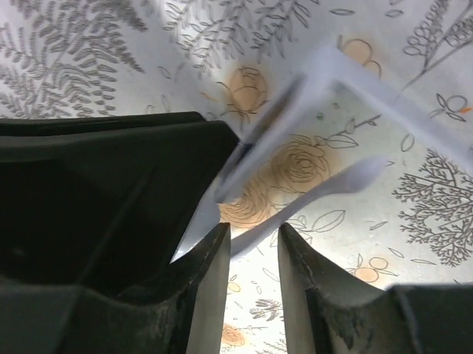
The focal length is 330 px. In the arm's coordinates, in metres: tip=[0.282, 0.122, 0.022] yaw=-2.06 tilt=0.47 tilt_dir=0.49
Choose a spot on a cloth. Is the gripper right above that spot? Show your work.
Cloth: at (34, 59)
Where the gripper would land: (268, 202)
Offset right in the picture ≈ -0.132 m
Offset up in the picture ≈ 0.058 m
Picture right, in the arm's axes = (cos(yaw), sin(yaw)) = (cos(-2.06), sin(-2.06)) = (-0.470, -0.883)
Picture up, in the arm's axes = (-sin(yaw), cos(yaw)) = (0.883, -0.470)
Move = offset right · picture right + offset up · picture up = -0.132 · (-0.470, -0.883) + 0.058 · (0.883, -0.470) = (0.113, 0.089) m
New position = tip + move = (0.282, 0.122) + (0.113, 0.089) = (0.395, 0.211) m
Length of the move = √(0.113² + 0.089²) = 0.144 m
Lined up (within 0.02 m)? 0.144 ≥ 0.02, so no
